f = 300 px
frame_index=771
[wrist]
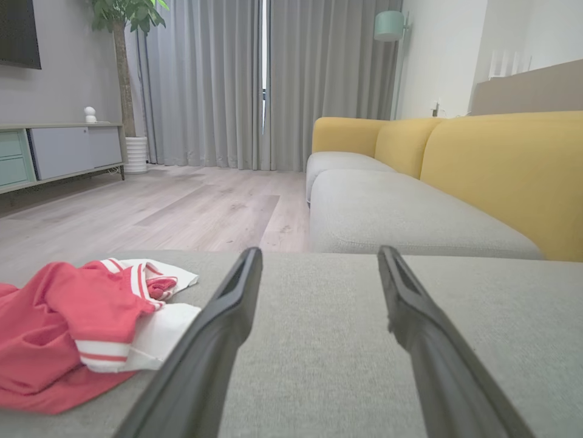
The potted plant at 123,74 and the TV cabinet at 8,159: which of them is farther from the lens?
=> potted plant
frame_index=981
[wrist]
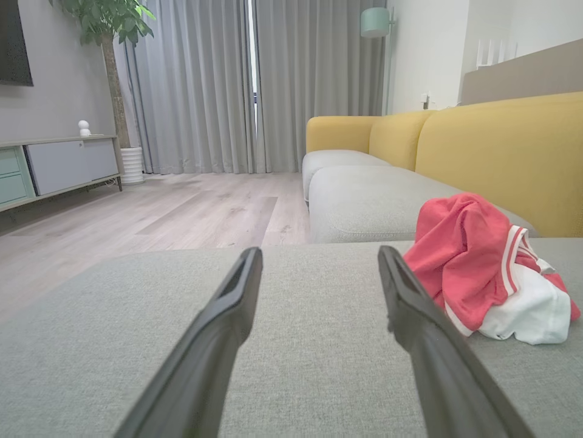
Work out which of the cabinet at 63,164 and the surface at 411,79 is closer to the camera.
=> cabinet at 63,164
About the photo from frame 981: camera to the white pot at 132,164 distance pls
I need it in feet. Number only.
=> 10.3
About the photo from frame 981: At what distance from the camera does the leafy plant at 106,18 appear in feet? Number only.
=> 9.1
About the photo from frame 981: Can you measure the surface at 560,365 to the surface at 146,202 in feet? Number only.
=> 8.5
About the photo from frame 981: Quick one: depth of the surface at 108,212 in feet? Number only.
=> 7.2
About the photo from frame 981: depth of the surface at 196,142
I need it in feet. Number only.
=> 12.6
